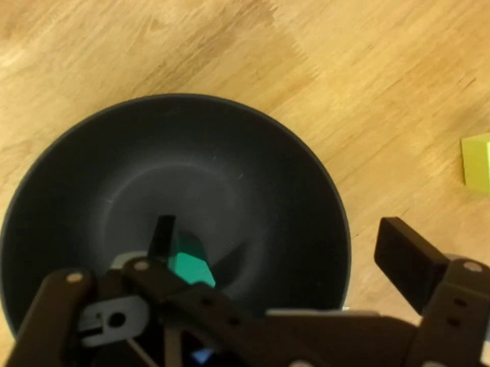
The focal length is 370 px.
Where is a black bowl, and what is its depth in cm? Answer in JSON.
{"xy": [186, 156], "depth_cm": 23.5}
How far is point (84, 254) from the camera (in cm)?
22.6
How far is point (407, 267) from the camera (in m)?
0.136
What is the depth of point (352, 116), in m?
0.250
